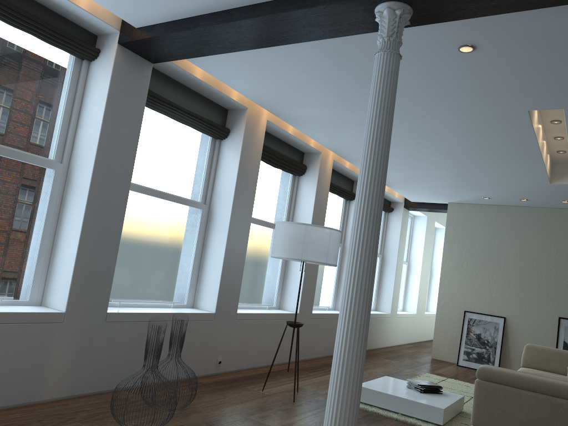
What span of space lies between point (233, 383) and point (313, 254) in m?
1.65

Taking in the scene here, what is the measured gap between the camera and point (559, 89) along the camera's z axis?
3.94 metres

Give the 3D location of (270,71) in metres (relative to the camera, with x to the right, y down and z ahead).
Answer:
(-0.12, -1.28, 4.45)

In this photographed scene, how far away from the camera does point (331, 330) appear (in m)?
7.80

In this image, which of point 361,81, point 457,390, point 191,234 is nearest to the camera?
point 361,81

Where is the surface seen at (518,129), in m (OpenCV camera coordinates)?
(2.39, -0.85, 5.00)

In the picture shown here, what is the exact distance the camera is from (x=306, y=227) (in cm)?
481

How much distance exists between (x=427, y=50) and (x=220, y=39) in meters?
1.55

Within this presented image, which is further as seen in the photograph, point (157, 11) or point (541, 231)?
point (541, 231)

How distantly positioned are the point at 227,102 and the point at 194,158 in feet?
2.41

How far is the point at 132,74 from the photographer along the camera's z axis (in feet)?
13.9

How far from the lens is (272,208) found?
22.4 ft

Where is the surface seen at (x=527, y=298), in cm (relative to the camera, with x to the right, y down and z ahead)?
(425, 148, 858)

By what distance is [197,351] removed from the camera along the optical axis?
5.16m

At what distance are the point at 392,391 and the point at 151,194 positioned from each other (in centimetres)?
316

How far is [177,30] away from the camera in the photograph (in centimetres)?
371

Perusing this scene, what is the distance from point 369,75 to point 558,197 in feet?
16.8

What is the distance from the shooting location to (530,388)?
3.87 m

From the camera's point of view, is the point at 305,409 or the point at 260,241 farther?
the point at 260,241

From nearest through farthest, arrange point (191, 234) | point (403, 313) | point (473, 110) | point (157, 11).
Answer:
point (157, 11)
point (473, 110)
point (191, 234)
point (403, 313)

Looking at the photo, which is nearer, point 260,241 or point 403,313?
point 260,241

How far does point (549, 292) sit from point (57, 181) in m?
7.92

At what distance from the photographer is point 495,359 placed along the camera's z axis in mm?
8550
